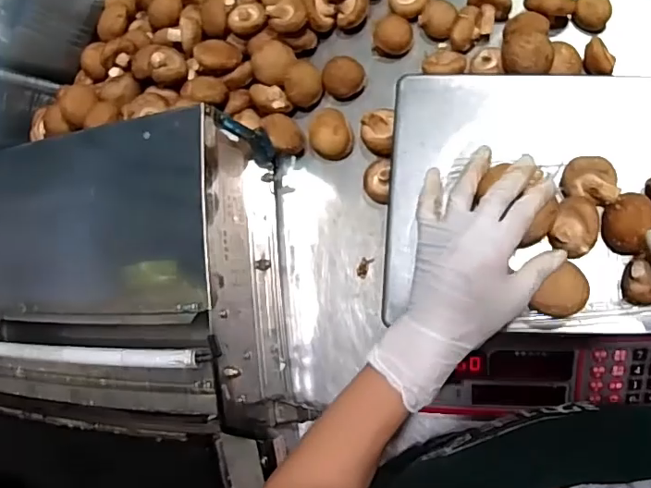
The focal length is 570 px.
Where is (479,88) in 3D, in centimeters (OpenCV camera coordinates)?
(13.3, -13.4, 46.9)

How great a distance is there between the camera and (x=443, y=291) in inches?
14.70

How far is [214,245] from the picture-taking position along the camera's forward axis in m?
0.475

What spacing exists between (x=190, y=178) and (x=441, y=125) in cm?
22.1

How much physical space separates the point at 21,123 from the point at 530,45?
62.0cm

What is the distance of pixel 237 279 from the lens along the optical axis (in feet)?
1.661

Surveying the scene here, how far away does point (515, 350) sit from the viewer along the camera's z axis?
0.463m

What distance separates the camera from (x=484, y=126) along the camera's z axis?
0.466m

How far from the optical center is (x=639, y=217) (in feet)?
1.236

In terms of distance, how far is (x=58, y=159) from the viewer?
51.9 centimetres

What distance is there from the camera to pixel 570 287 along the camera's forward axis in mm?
389

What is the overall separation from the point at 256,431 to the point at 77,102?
1.350ft

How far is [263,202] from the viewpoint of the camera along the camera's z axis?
58.4 cm

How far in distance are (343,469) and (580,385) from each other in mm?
231

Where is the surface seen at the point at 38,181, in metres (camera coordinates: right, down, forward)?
(-0.294, -0.052, 0.522)

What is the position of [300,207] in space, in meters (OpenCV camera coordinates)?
(-0.027, -0.040, 0.627)

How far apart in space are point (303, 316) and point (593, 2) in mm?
453
